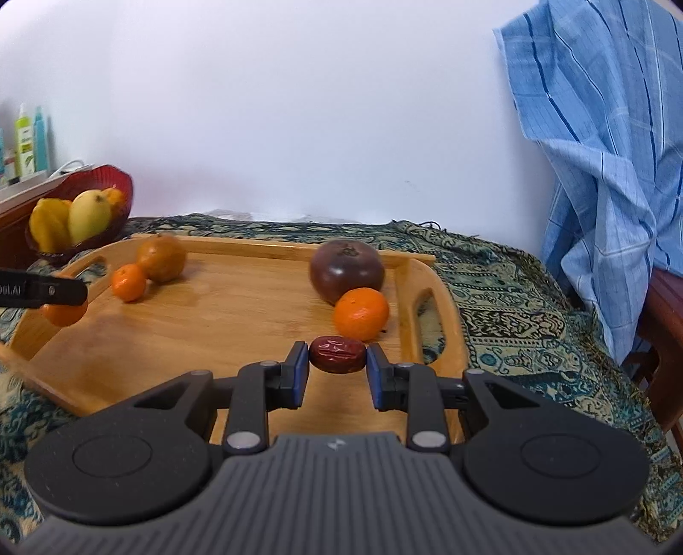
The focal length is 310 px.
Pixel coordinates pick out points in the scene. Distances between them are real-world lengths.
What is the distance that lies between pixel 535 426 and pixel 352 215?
0.548m

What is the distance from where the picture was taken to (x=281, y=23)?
1.413 ft

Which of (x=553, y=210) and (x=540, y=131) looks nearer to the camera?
(x=540, y=131)

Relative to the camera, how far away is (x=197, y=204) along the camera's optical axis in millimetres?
595

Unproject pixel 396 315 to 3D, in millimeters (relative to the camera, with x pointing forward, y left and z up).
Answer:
(261, -50, -36)

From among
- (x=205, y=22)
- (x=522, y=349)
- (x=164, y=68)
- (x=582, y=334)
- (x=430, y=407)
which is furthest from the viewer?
(x=164, y=68)

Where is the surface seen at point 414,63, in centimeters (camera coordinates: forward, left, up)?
(45.0, -13.3, 35.6)

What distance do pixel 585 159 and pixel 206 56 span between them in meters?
0.647

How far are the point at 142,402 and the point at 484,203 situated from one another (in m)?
0.606

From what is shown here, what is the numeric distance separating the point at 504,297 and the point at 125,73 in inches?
31.31

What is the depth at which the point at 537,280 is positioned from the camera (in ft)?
1.198

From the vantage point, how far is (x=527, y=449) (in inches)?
1.87

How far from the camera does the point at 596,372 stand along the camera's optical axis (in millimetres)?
204

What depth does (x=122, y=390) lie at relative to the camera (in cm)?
16.7

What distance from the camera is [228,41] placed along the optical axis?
44.8 cm

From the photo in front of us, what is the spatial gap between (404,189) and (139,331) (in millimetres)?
479

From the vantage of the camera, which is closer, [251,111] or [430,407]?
[430,407]

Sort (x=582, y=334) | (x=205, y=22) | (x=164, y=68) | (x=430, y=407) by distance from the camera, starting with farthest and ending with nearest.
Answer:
(x=164, y=68), (x=205, y=22), (x=582, y=334), (x=430, y=407)

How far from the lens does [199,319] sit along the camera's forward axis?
242mm

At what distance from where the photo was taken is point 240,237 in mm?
430

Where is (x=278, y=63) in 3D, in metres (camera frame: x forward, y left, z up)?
(0.468, 0.103, 0.366)

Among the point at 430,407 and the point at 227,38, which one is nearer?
the point at 430,407

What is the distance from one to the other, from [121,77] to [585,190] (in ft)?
3.099
